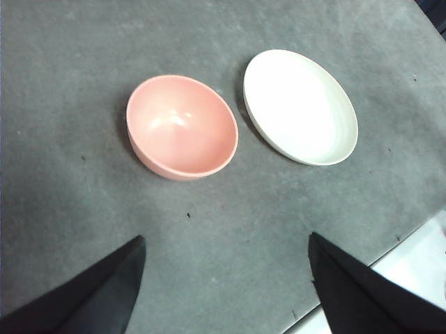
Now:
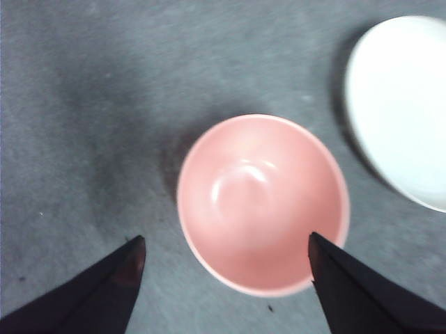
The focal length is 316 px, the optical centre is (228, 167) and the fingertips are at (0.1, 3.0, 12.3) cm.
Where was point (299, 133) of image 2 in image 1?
[210, 93]
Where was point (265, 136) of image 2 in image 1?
[187, 94]
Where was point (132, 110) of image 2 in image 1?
[94, 78]
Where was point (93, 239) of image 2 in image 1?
[57, 154]
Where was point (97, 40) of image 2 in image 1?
[72, 33]
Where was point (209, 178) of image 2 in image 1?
[147, 117]
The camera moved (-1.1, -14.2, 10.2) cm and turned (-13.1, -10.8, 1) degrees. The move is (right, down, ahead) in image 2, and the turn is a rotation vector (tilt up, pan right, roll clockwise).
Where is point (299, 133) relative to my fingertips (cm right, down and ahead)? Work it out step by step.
Same point in image 1: (210, 93)
Lens distortion: small
With the camera's turn undone = (210, 93) rotated by (13.1, 10.8, -1) degrees = (269, 10)
Parallax in y = 10 − 133 = -123 px
Pixels from centre = 10 − 167 = -157 px
Depth = (focal length × move down − pixels from centre × move ahead) ÷ parallax = (316 × (-14.2) − (-157) × 10.2) ÷ (-123) = (-4487.2 − (-1601.4)) ÷ (-123) = -2885.8 ÷ (-123) = 23.5 cm
Right of the camera = (x − centre x) × depth ÷ focal length = (299 − 228) × 23.5 ÷ 316 = 5.3 cm
Down from the camera = (y − centre y) × depth ÷ focal length = (133 − 167) × 23.5 ÷ 316 = -2.5 cm
Offset = (right, down, depth) − fingertips = (5.3, -2.5, 23.5) − (0.1, 3.0, 12.3) = (5.2, -5.5, 11.2) cm
Would closing now pinch that exact spot? no
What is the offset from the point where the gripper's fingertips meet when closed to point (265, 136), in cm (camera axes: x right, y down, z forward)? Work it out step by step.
Same point in image 1: (187, 94)
Lens distortion: small
With the camera's turn undone = (187, 94) rotated by (13.1, 10.8, -1) degrees = (244, 13)
Parallax in y = 13 − 136 = -123 px
Pixels from centre = 13 − 167 = -154 px
Depth = (focal length × move down − pixels from centre × move ahead) ÷ parallax = (316 × (-14.2) − (-154) × 10.2) ÷ (-123) = (-4487.2 − (-1570.8)) ÷ (-123) = -2916.4 ÷ (-123) = 23.7 cm
Right of the camera = (x − centre x) × depth ÷ focal length = (265 − 228) × 23.7 ÷ 316 = 2.8 cm
Down from the camera = (y − centre y) × depth ÷ focal length = (136 − 167) × 23.7 ÷ 316 = -2.3 cm
Offset = (right, down, depth) − fingertips = (2.8, -2.3, 23.7) − (0.1, 3.0, 12.3) = (2.7, -5.3, 11.4) cm
Would closing now pinch that exact spot? no
